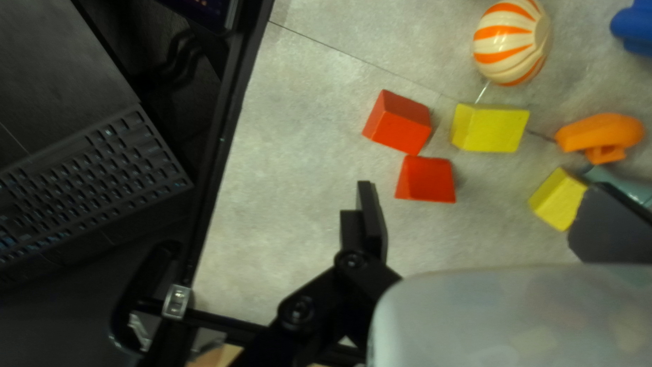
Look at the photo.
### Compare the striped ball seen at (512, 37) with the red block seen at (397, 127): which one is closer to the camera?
striped ball

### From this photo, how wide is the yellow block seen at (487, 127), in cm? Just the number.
3.4

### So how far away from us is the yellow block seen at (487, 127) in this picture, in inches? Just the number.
10.3

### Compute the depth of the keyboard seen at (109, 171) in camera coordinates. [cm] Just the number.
49.5

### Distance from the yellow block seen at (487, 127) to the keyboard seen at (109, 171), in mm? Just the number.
473

